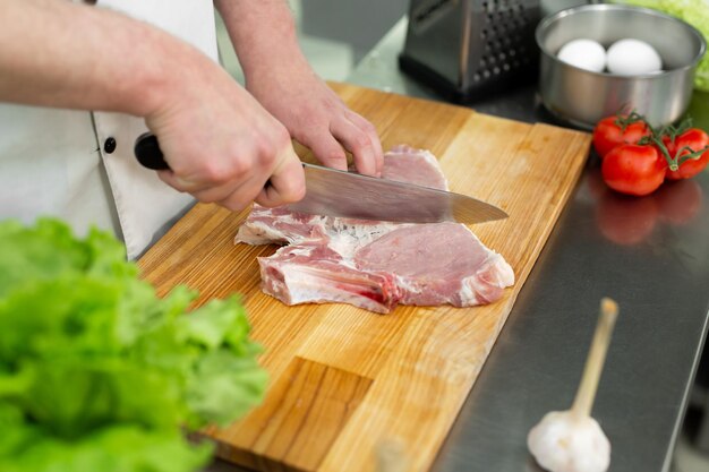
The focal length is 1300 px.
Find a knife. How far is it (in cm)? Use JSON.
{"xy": [361, 194], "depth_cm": 114.1}
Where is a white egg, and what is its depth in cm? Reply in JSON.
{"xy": [633, 58], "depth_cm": 132.8}
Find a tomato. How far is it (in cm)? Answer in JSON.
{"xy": [633, 169], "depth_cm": 122.1}
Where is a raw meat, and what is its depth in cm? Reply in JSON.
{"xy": [377, 252], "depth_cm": 113.9}
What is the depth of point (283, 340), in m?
1.060
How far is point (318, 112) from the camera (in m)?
1.205
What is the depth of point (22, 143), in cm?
105.9
